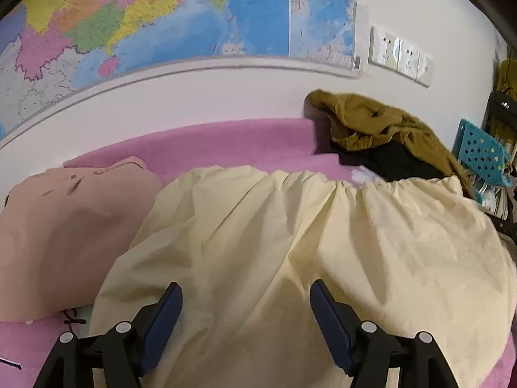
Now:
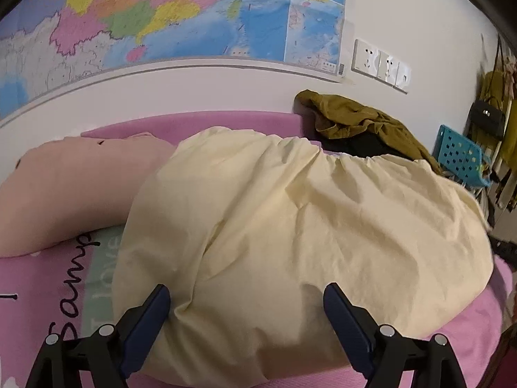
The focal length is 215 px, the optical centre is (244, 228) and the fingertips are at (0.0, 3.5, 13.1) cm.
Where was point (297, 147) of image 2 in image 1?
[306, 190]
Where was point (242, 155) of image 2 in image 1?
[239, 209]
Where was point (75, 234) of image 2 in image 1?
[62, 306]
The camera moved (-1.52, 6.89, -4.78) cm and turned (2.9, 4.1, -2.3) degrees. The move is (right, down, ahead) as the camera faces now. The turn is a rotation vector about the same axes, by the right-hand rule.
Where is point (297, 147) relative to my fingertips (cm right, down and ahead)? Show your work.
Same point in image 1: (306, 190)
Lens distortion: too large to triangulate
Depth by eye ≈ 20.8 cm
Right of the camera ≈ 5.6 cm
Down from the camera ≈ -8.5 cm
Offset = (right, down, depth) - fingertips = (5.6, -8.5, 20.8) - (0.0, 3.5, 13.1) = (5.6, -12.0, 7.7) cm
Is that point where the fingertips would close? no
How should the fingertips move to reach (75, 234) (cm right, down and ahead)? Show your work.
Same point in image 1: (62, 306)
Lens distortion: too large to triangulate
Depth by eye ≈ 16.2 cm
Right of the camera ≈ -16.5 cm
Down from the camera ≈ 0.5 cm
Offset = (right, down, depth) - fingertips = (-16.5, 0.5, 16.2) - (0.0, 3.5, 13.1) = (-16.5, -3.0, 3.1) cm
Is that point where the fingertips would close? no
